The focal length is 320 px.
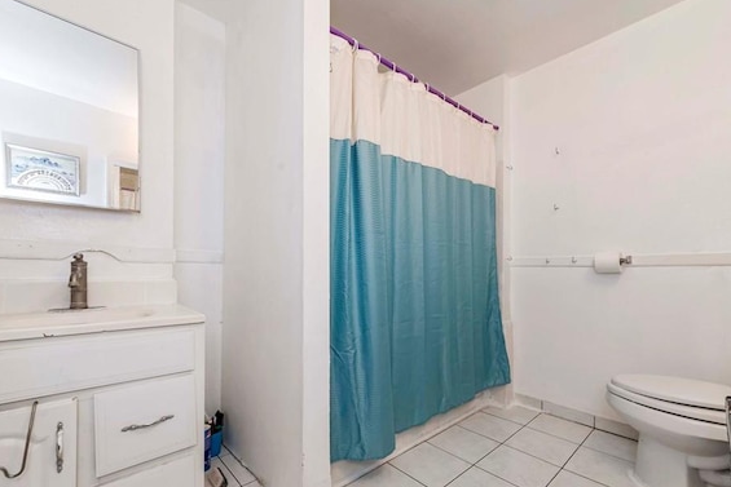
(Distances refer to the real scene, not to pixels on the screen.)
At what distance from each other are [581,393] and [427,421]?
960 mm

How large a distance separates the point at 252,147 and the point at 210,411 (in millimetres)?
1322

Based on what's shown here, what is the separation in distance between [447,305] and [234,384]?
115 cm

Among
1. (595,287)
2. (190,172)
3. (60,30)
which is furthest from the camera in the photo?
(595,287)

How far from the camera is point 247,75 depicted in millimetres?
1488

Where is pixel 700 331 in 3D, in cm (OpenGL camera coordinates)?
(159, -42, -156)

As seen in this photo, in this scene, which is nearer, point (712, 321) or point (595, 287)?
point (712, 321)

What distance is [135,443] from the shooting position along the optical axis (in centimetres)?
82

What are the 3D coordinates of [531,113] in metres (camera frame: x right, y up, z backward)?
(1.11, 0.88, -2.19)

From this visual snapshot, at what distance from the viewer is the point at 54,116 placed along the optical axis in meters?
1.09

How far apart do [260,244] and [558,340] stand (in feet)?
6.13

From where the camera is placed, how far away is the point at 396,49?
2009 millimetres

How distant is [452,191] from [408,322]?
800mm

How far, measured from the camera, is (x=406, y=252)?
160cm

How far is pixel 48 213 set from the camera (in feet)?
3.55

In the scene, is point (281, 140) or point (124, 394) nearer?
point (124, 394)

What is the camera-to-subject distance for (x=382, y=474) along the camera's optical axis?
4.63ft

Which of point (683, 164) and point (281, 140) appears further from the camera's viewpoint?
point (683, 164)

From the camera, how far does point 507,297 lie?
2.22m

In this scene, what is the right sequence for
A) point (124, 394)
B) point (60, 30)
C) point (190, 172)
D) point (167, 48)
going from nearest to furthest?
point (124, 394) < point (60, 30) < point (167, 48) < point (190, 172)

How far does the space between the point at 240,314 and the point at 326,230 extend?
0.66 metres

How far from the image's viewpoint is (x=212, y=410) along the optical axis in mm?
1616

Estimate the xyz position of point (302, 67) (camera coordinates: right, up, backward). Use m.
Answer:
(-0.23, 0.62, -1.14)
